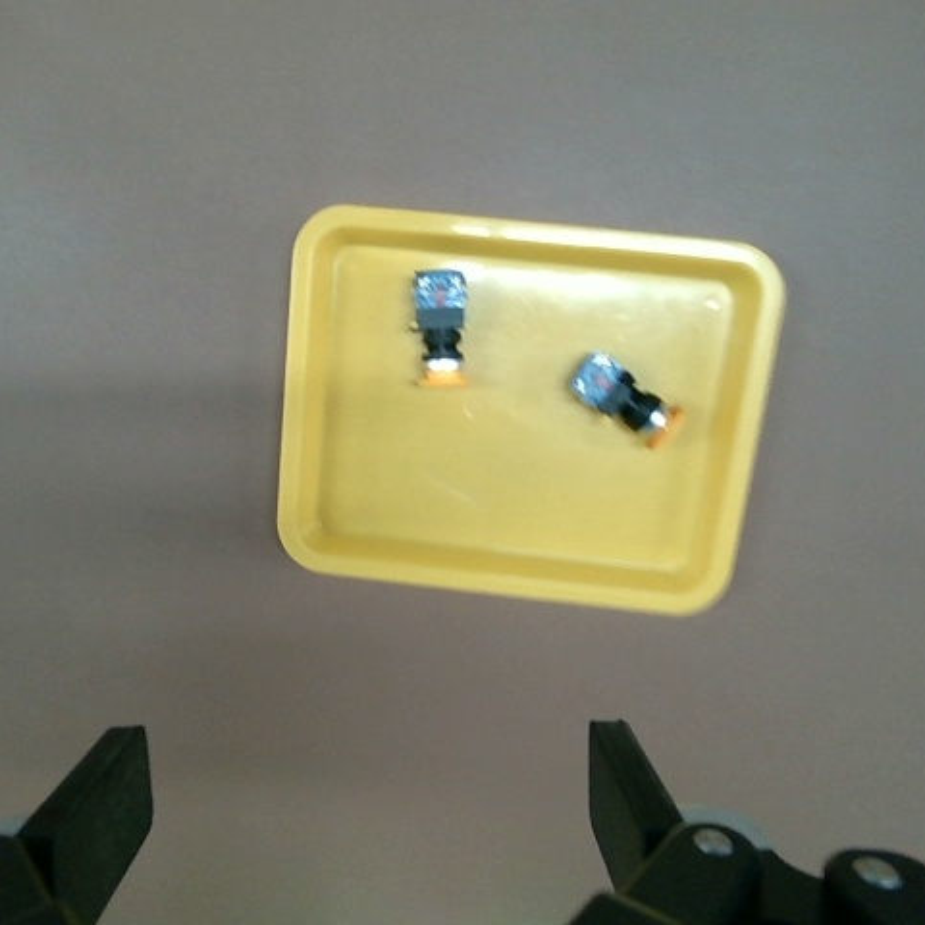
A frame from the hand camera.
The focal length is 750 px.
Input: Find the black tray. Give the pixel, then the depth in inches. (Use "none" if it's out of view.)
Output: none
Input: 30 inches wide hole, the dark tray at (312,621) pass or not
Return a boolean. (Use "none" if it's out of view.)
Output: none
